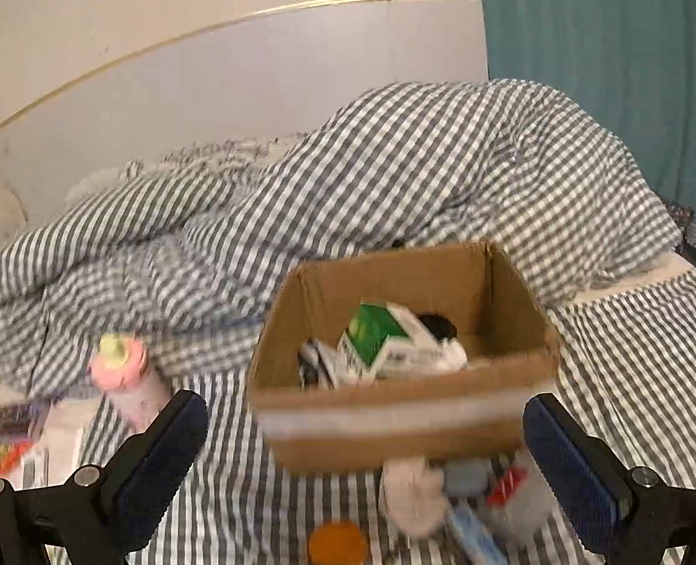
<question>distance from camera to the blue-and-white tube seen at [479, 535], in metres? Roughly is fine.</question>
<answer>0.26 metres or so.</answer>
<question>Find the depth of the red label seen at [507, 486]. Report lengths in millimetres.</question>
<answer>Around 291 millimetres.</answer>
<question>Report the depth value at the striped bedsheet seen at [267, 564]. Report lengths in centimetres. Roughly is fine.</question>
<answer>Depth: 30 centimetres.</answer>
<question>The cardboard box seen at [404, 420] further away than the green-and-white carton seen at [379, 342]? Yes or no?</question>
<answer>No</answer>
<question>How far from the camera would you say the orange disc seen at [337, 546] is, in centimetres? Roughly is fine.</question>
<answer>Roughly 29 centimetres.</answer>
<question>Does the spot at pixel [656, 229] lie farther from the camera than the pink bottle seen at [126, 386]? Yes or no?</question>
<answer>Yes</answer>
